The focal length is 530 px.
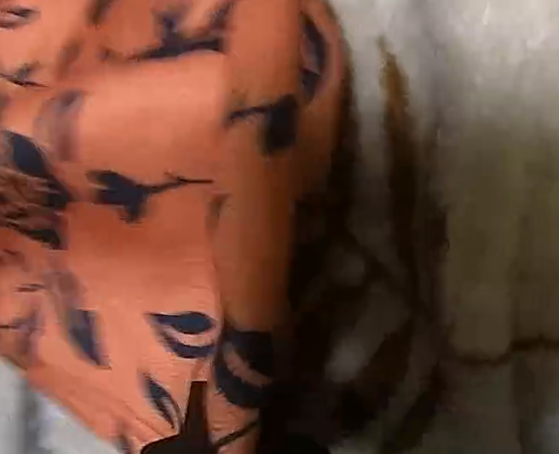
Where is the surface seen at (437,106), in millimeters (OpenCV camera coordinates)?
(39, -30, 122)

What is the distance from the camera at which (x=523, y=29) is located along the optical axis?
0.343 ft

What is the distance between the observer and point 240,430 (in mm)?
100

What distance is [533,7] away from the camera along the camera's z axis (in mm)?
103

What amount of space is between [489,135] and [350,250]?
0.161ft

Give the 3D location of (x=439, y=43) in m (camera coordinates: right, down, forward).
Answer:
(0.040, -0.045, 0.120)

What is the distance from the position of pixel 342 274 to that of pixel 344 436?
0.046 metres

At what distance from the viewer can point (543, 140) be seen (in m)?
0.105

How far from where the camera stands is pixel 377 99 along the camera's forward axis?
0.445 ft

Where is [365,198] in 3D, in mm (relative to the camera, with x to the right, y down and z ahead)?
(23, -8, 139)

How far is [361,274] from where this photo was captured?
13.9 centimetres

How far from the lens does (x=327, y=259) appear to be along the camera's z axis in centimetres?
14.3

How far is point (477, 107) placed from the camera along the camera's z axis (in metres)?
0.114

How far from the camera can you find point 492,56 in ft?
0.362
